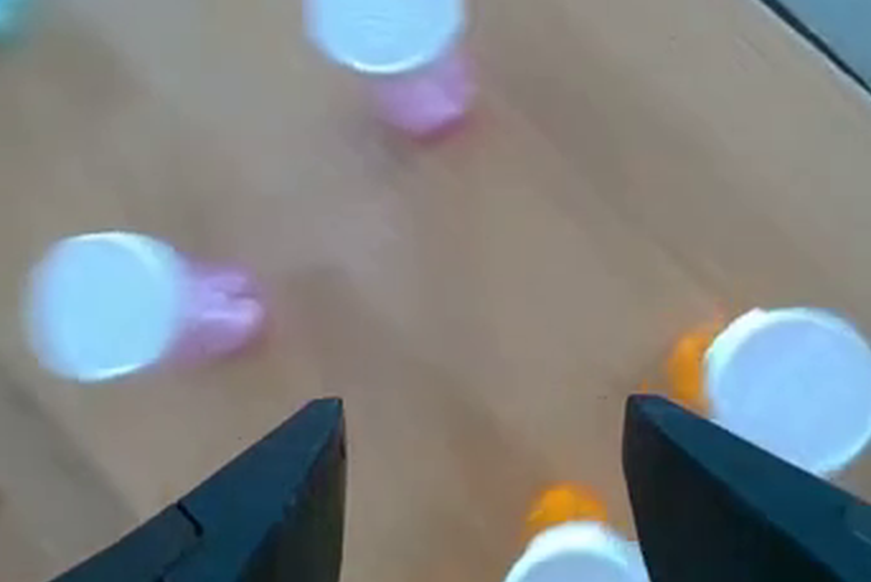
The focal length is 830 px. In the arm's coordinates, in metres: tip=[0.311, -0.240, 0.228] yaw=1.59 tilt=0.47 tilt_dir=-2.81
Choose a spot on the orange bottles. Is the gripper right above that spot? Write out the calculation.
Orange bottles: at (793, 385)
Going straight down, the gripper lands at: (521, 398)
Error right in the picture ≈ 0.044 m
Error up in the picture ≈ 0.005 m
Picture right, in the arm's axes = (cos(yaw), sin(yaw)) = (cos(1.59), sin(1.59)) = (-0.019, 1.000)
Picture up, in the arm's axes = (-sin(yaw), cos(yaw)) = (-1.000, -0.019)
Move = error right × picture right + error up × picture up = 0.044 × (-0.019, 1.000) + 0.005 × (-1.000, -0.019) = (-0.006, 0.044) m
Goal = tip + move = (0.311, -0.240) + (-0.006, 0.044) = (0.305, -0.196) m
Length of the move = √((-0.006)² + 0.044²) = 0.044 m
Lined up (within 0.02 m)? 0.044 ≥ 0.02, so no
